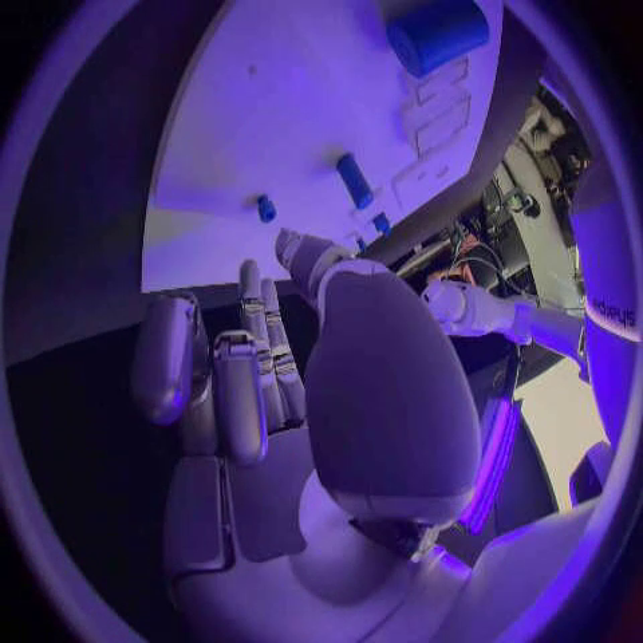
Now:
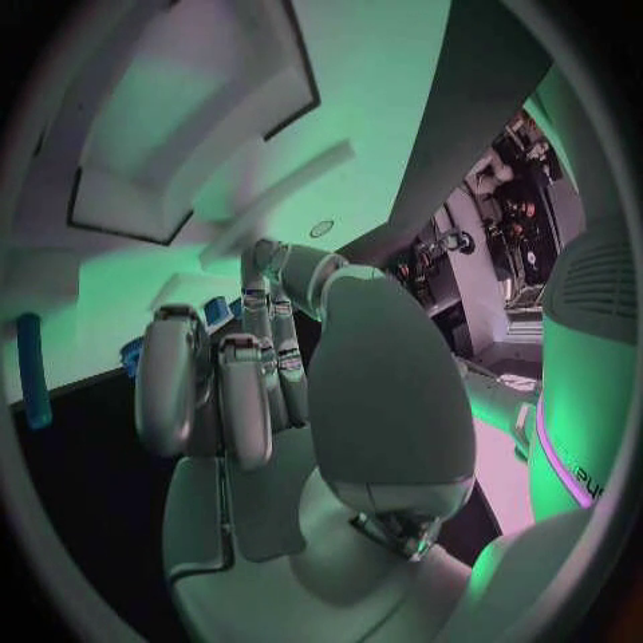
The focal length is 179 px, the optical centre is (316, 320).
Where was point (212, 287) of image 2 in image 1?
[386, 203]
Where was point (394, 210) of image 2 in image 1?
[471, 167]
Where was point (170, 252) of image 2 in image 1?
[392, 170]
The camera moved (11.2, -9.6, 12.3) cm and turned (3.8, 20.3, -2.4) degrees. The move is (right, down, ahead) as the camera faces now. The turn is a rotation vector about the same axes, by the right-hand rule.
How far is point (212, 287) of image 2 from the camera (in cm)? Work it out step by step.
Same point in image 1: (386, 203)
Lens distortion: too large to triangulate
Depth by eye ≈ 14.0 cm
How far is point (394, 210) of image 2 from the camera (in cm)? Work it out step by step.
Same point in image 1: (471, 167)
Lens distortion: too large to triangulate
Depth by eye ≈ 20.4 cm
